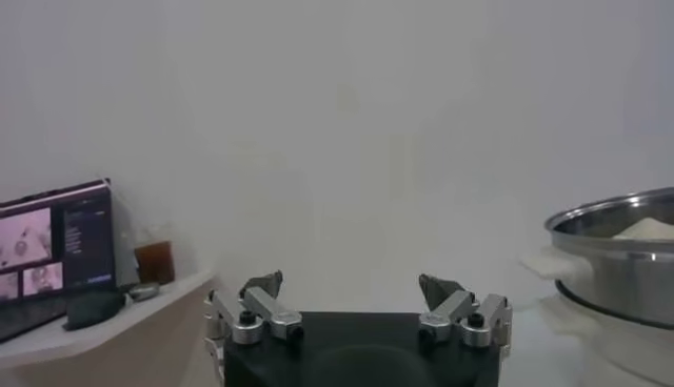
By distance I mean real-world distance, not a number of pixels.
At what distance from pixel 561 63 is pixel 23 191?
1.171 m

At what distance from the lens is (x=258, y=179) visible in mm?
733

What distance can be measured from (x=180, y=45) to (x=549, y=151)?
2.549 ft

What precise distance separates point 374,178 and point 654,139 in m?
0.517

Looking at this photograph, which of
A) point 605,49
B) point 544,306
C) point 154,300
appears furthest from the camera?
point 605,49

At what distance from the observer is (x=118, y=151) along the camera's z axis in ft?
2.477

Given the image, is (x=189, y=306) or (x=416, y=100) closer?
(x=416, y=100)

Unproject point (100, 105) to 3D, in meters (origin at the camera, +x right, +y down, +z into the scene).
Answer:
(-0.521, -0.195, 0.750)

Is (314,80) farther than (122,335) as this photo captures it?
No

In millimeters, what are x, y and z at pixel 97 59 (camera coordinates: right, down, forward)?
(-522, -293, 742)

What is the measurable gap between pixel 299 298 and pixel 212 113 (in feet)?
1.431

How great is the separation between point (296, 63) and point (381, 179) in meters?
0.293

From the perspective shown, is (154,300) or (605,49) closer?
(154,300)

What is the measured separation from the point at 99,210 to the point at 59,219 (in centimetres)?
9.8

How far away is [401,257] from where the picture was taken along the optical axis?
71.6 cm

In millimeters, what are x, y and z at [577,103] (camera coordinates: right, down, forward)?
(452, -173, 649)

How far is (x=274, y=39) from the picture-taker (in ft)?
2.314

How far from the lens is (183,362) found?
78.1 centimetres

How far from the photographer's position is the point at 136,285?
60.6 cm

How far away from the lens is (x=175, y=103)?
0.735 meters

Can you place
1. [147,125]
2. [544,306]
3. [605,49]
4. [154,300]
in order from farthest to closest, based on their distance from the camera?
[147,125]
[605,49]
[154,300]
[544,306]

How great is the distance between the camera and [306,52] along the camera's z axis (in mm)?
701

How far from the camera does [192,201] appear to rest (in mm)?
750
